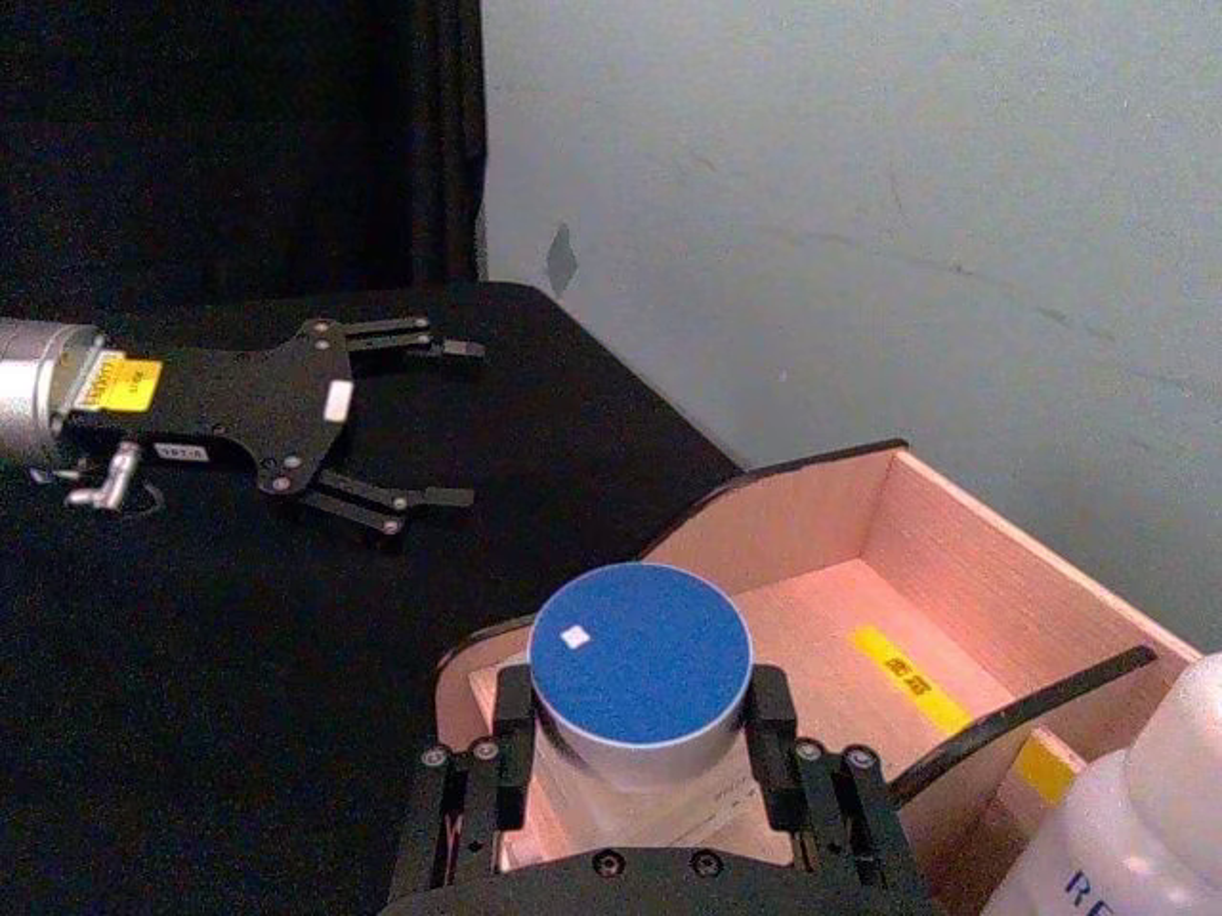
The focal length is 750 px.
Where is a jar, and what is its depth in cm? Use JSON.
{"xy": [634, 659], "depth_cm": 15.3}
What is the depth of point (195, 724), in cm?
31.9
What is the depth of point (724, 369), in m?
0.541
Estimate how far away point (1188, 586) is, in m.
0.291
